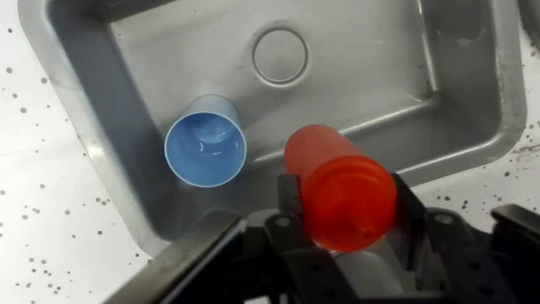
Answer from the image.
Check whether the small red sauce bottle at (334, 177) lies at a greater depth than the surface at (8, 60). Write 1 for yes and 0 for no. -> 0
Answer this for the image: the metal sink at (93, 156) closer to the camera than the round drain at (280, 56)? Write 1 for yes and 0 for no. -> 1
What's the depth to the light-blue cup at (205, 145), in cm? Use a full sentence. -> The camera sees the light-blue cup at (205, 145) at a depth of 29cm.
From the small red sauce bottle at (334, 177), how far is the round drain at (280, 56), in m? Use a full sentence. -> A straight line from the small red sauce bottle at (334, 177) to the round drain at (280, 56) would be 0.17m long.
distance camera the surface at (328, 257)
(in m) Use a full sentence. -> The z-distance from the camera to the surface at (328, 257) is 0.10m.
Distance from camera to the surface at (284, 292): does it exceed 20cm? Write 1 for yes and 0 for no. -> 0
